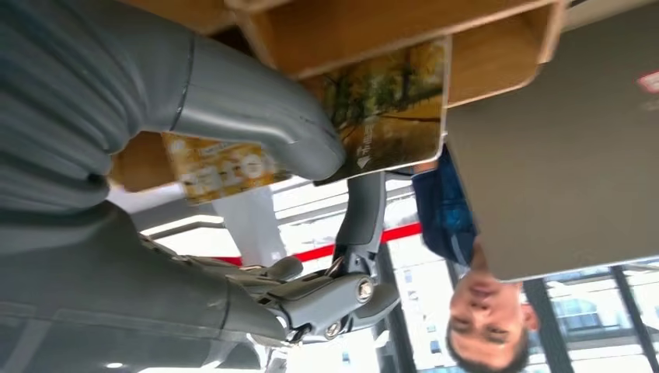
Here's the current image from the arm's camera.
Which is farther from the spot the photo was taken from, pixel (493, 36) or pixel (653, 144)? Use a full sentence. In this photo, of pixel (493, 36) and pixel (653, 144), the more distant one is pixel (653, 144).
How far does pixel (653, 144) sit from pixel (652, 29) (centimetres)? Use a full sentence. The direct distance between pixel (652, 29) and pixel (653, 144) works out to 14.5 cm.
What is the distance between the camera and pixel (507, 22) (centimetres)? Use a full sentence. Pixel (507, 22) appears at a camera distance of 14.1 cm.
